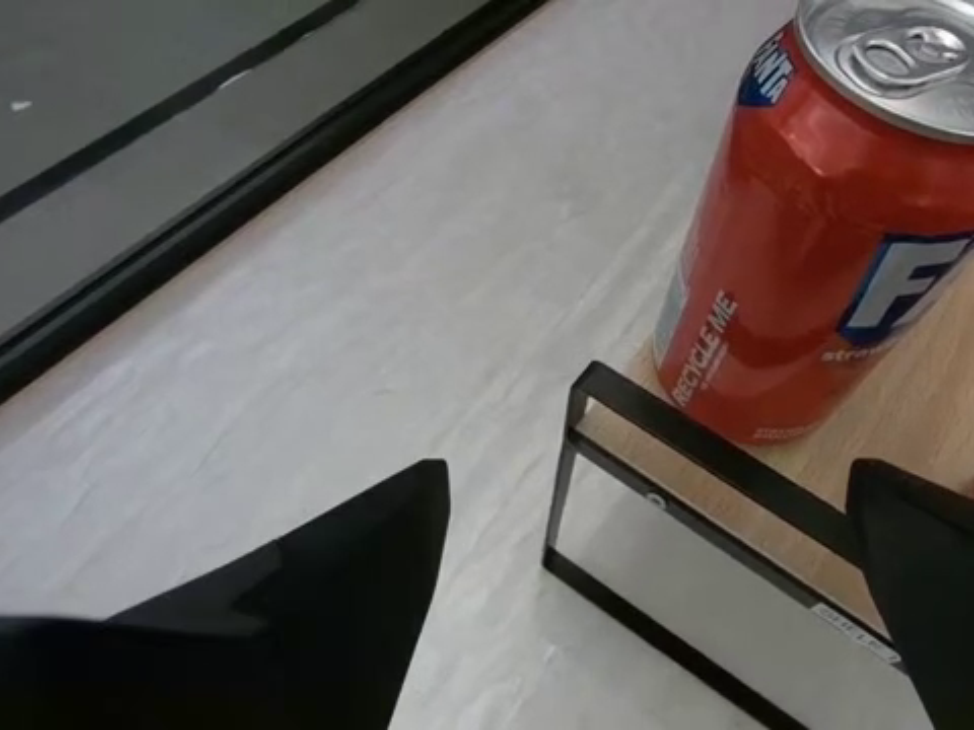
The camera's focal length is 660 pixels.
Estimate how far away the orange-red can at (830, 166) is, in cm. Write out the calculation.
True size ≈ 5.7 cm
Edge pixels: (733, 106), (972, 255)
Size in the image = √((972 - 733)² + (255 - 106)²) = 282 px
Distance from the camera = focal length × true size / size in the image = 660 × 5.7 / 282 = 13.3 cm
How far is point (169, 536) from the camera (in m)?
0.321
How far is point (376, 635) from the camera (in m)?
0.081
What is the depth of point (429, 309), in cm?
40.7
